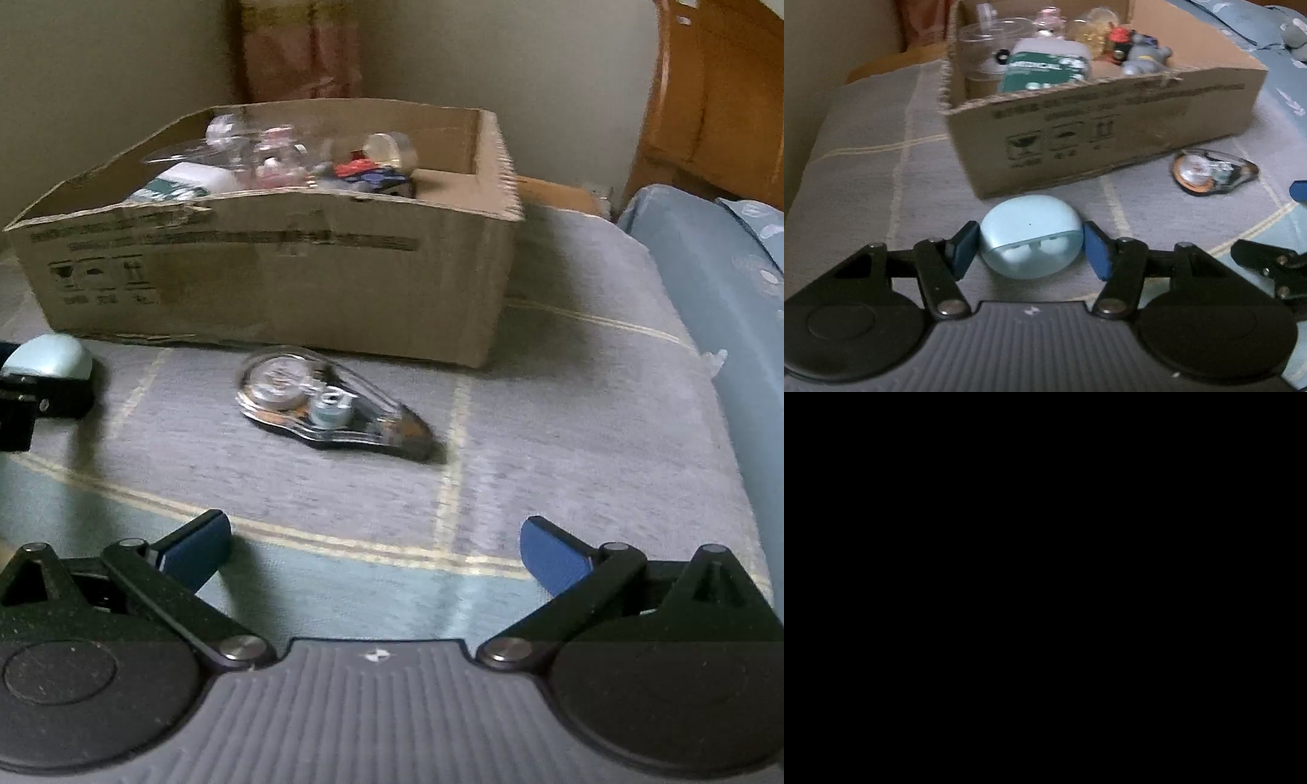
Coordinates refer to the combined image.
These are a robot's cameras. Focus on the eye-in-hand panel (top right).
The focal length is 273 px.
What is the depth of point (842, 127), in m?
0.245
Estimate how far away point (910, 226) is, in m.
0.171
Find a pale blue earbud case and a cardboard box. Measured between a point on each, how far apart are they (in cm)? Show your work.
Pale blue earbud case: at (1031, 235), depth ~ 13.3 cm
Cardboard box: at (1108, 122), depth ~ 15.5 cm
Offset across the image ~ 7.5 cm
Depth offset = 15.5 - 13.3 = 2.2 cm
Total distance = sqrt(offset across the image**2 + depth offset**2) = sqrt(7.5**2 + 2.2**2) = 7.8 cm
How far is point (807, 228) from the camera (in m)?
0.166
